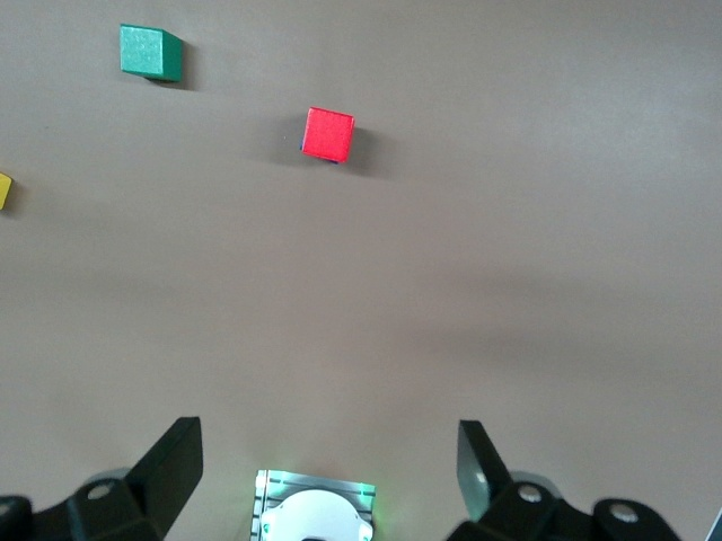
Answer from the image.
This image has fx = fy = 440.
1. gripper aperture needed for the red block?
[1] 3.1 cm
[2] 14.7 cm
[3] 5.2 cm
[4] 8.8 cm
3
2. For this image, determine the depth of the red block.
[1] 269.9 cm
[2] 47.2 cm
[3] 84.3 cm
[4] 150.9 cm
2
